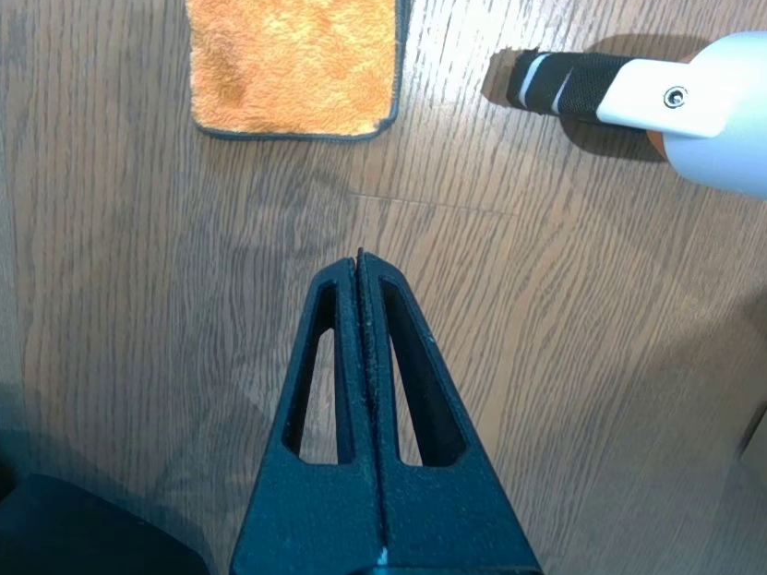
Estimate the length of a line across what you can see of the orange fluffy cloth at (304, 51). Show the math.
Real size ≈ 13.8 cm
Endpoints: (191, 51), (400, 51)
Size in pixels = 400 - 191 = 209 px
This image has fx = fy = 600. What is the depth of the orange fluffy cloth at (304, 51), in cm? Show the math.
Depth = focal length × real size / size in pixels = 600 × 13.8 / 209 = 39.6 cm
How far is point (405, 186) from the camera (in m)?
0.427
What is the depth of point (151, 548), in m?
0.505
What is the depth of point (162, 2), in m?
0.391
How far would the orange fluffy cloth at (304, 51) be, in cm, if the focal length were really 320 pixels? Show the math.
Depth = focal length × real size / size in pixels = 320 × 13.8 / 209 = 21.1 cm
